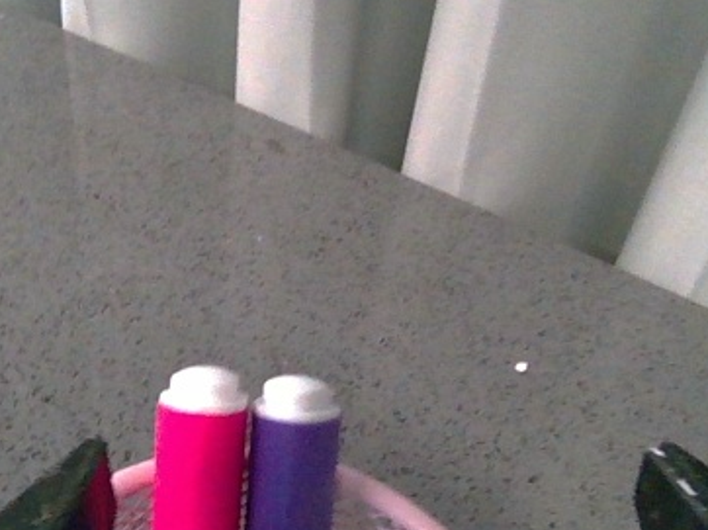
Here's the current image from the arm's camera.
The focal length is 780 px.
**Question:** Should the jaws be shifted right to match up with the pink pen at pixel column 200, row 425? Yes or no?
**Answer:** No.

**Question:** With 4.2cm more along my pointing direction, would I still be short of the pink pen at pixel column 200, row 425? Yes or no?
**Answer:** No.

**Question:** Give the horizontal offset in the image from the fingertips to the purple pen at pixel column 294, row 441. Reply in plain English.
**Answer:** Roughly 0.9cm to the left for the purple pen at pixel column 294, row 441.

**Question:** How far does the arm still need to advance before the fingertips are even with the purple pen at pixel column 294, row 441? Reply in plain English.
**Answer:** That'd be 1.8cm.

